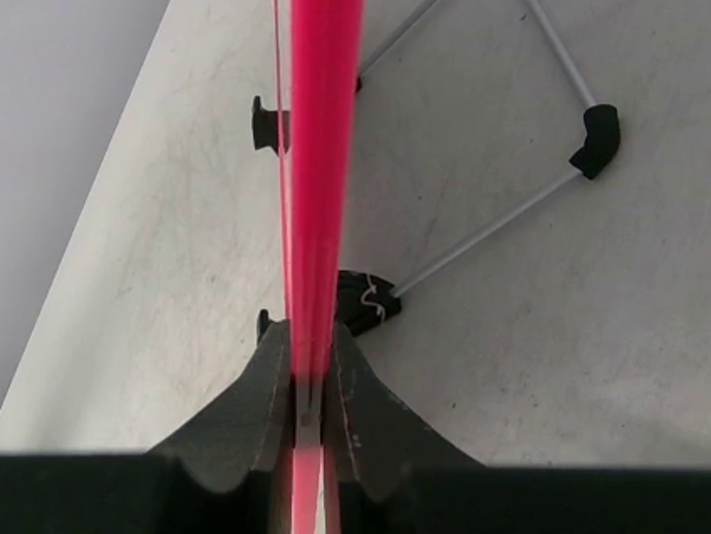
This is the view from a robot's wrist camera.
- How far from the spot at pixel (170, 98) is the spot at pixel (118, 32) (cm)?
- 22.5 cm
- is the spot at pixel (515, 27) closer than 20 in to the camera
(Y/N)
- Y
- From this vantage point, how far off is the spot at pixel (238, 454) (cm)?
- 7.7 cm
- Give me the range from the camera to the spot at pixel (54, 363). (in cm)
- 63.7 cm
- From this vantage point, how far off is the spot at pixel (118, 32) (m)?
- 0.787 m
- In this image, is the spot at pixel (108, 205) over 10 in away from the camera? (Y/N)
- Y
